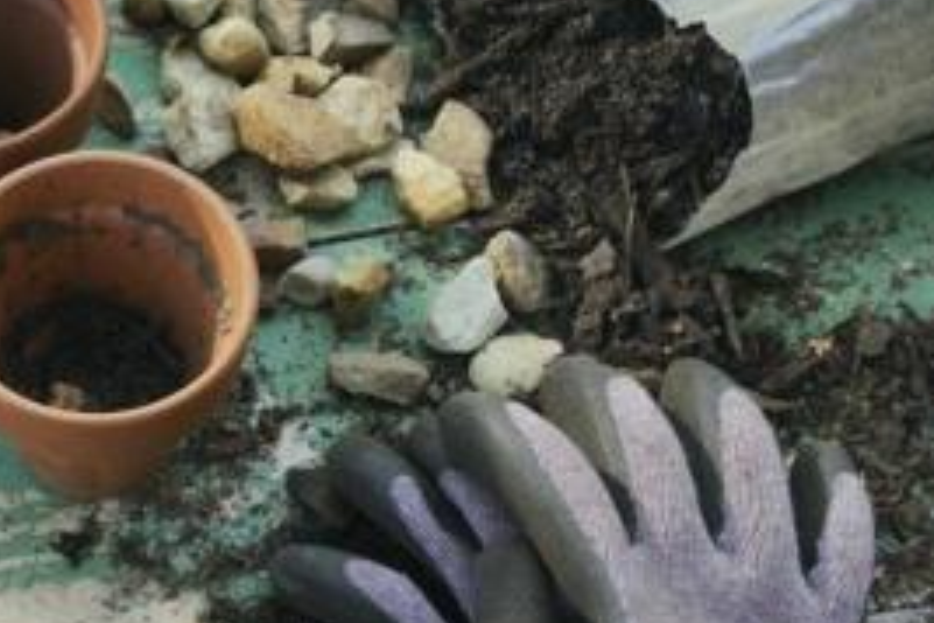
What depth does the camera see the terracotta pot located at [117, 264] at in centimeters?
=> About 91.9 cm
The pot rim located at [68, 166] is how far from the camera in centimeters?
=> About 88.7 cm
